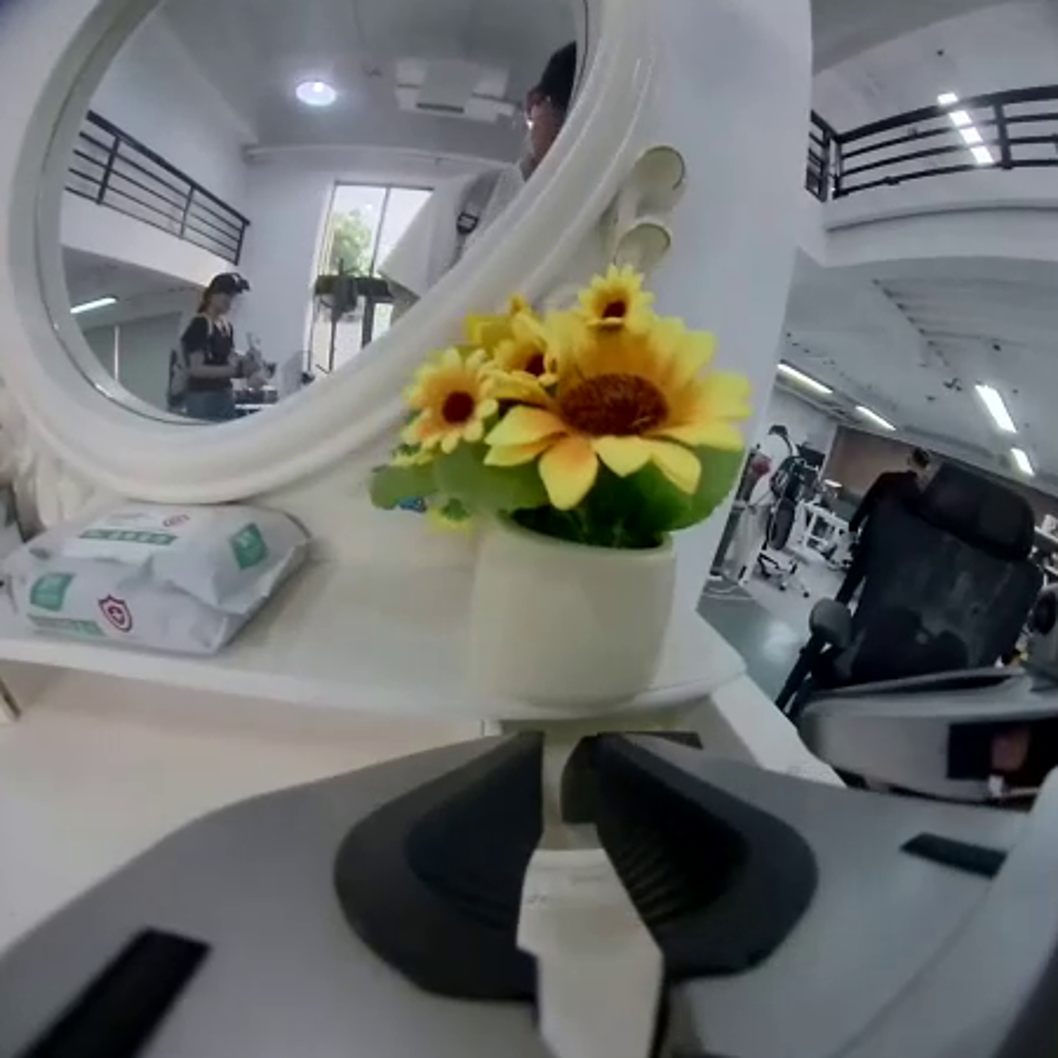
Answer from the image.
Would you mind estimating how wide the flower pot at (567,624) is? roughly 8.6 centimeters
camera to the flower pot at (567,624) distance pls Around 14.0 centimeters.
